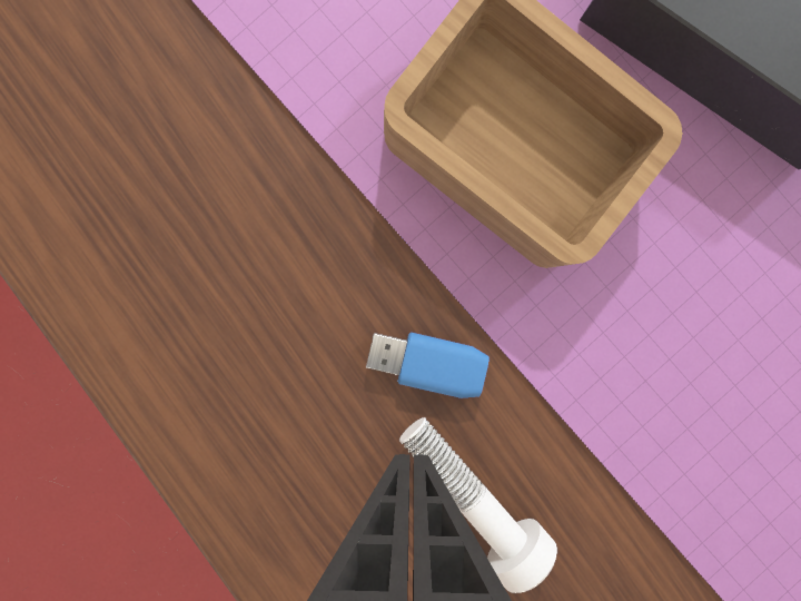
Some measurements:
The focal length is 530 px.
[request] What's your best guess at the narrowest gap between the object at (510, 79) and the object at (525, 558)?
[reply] 6.5 cm.
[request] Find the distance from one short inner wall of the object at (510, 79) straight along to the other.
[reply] 6.8 cm.
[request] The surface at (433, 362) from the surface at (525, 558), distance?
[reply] 6.8 cm.
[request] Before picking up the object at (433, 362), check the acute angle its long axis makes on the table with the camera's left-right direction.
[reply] 13°.
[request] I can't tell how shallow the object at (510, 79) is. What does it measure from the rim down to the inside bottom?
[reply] 2.1 cm.
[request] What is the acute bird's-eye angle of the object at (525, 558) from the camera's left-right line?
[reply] 49°.
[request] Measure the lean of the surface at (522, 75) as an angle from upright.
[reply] 90°.
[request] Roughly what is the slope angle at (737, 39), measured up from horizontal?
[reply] 0°.
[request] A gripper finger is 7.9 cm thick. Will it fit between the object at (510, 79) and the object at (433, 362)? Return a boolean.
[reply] False
